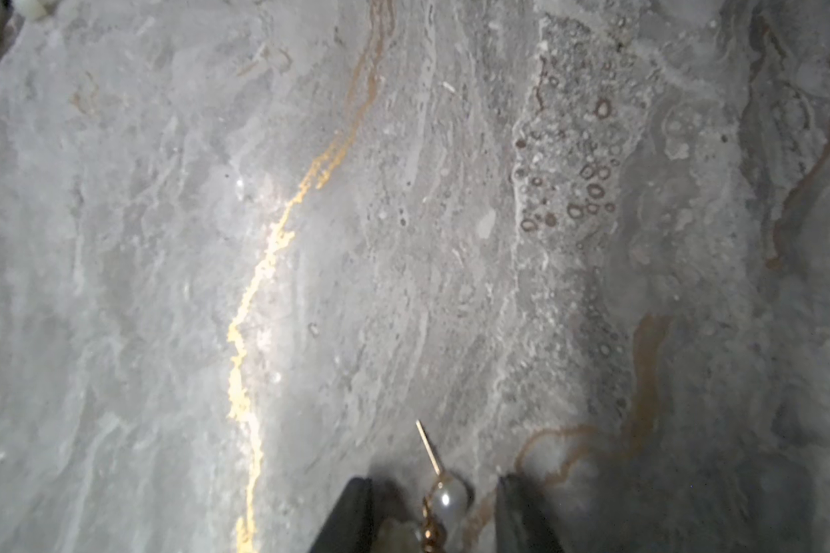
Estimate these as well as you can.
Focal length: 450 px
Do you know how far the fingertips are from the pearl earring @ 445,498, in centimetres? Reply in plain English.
The straight-line distance between the gripper tips and the pearl earring @ 445,498 is 0.3 centimetres.
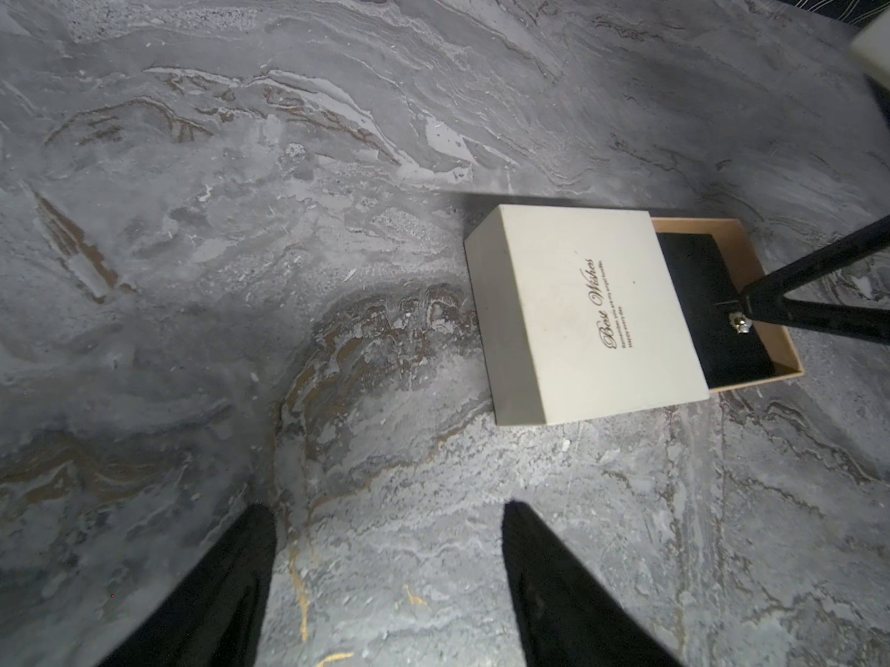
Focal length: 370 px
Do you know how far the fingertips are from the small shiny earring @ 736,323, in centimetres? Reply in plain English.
The straight-line distance between the gripper tips and the small shiny earring @ 736,323 is 22.7 centimetres.
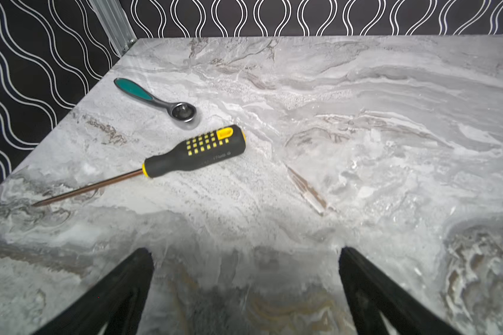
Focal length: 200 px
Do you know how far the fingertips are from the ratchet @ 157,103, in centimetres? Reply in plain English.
The straight-line distance between the gripper tips and the ratchet @ 157,103 is 21.8 centimetres.
